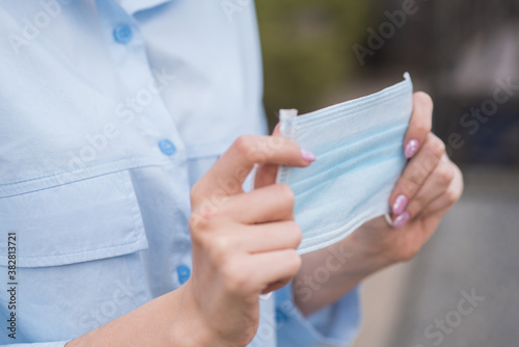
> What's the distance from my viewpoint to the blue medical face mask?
The blue medical face mask sits about 56.1 cm away.
